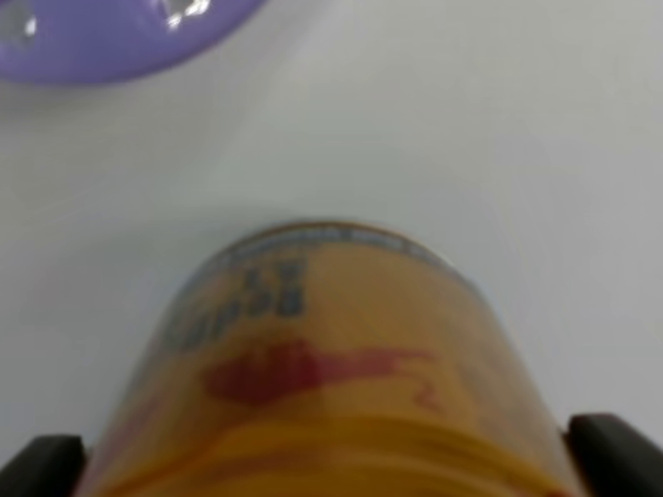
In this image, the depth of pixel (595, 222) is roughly 17.1 centimetres.
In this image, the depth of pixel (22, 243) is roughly 17.7 centimetres.
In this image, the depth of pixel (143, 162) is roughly 17.2 centimetres.
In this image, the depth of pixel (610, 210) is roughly 17.0 centimetres.
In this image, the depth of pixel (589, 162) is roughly 16.8 centimetres.
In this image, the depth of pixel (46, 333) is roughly 18.2 centimetres.
